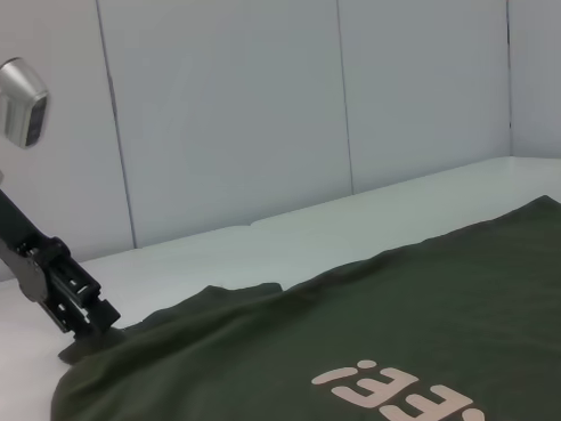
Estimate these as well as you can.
**distance point <266, 186> and point <505, 196>
Give it in centimetres.**
Approx. 34.2 cm.

**distance point <349, 226> and point <34, 318>
Give it in centimetres.**
Approx. 40.6 cm.

**distance point <314, 42> and point <253, 105>
Give it in centimetres.**
Approx. 14.3 cm.

**Does point <34, 318> lie farther from the camera than point <266, 186>? (Y/N)**
N.

